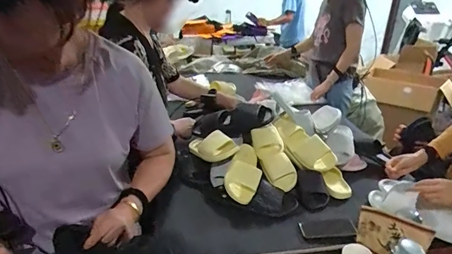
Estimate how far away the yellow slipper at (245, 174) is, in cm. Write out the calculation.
Opposite edges: (253, 148), (231, 198)
Actual span parallel to the image plane ≈ 18.0 cm
Span in pixels = √((253 − 231)² + (198 − 148)²) = 55 px
Focal length ≈ 340 px
Distance = focal length × actual span / span in pixels = 340 × 18.0 / 55 = 111.3 cm
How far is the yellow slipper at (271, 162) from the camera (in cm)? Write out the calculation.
Opposite edges: (260, 127), (289, 191)
Actual span parallel to the image plane ≈ 24.1 cm
Span in pixels = √((289 − 260)² + (191 − 127)²) = 70 px
Distance = focal length × actual span / span in pixels = 340 × 24.1 / 70 = 117.1 cm
